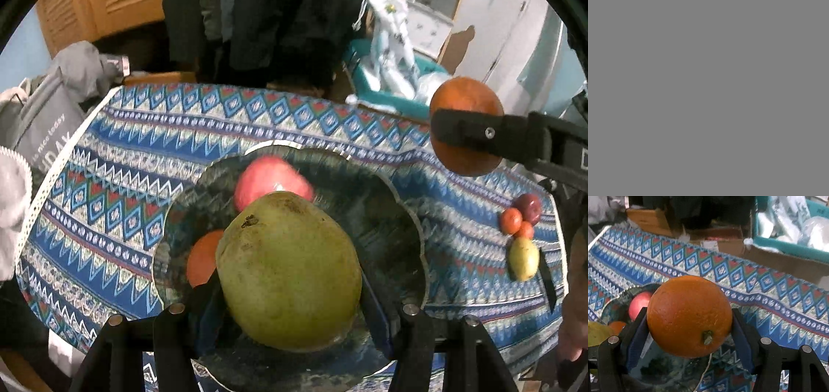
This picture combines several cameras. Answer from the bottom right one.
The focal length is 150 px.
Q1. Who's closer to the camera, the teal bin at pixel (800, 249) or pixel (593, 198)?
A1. The teal bin at pixel (800, 249)

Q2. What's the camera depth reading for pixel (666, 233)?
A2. 0.801m

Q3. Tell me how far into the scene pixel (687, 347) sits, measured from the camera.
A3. 0.092m

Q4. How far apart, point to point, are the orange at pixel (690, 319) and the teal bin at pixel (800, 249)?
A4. 0.410m

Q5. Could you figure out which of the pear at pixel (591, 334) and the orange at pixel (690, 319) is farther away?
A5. The pear

